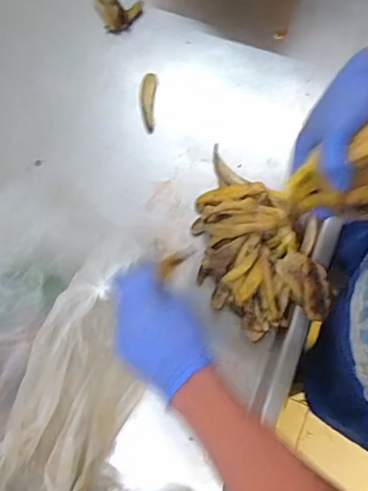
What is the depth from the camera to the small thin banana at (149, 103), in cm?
76.4
